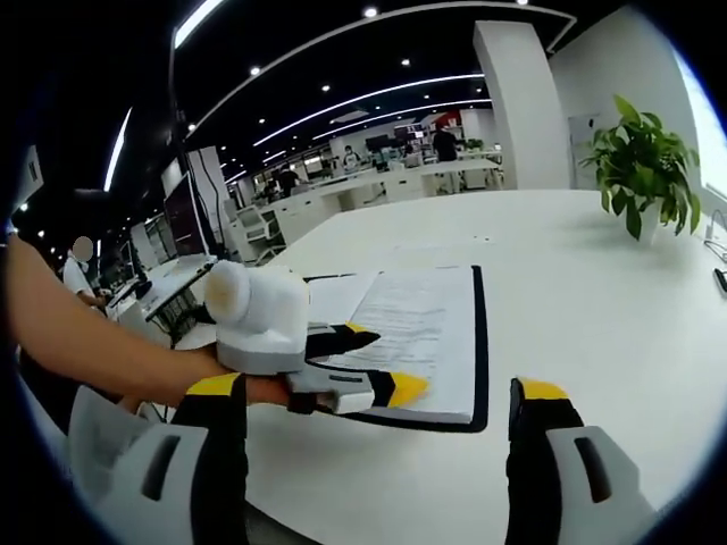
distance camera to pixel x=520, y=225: 55.1 cm.
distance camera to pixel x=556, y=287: 30.6 cm.
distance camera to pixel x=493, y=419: 17.9 cm.
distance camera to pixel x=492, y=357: 24.5 cm.
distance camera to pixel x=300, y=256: 76.1 cm.
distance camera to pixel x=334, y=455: 18.7 cm.
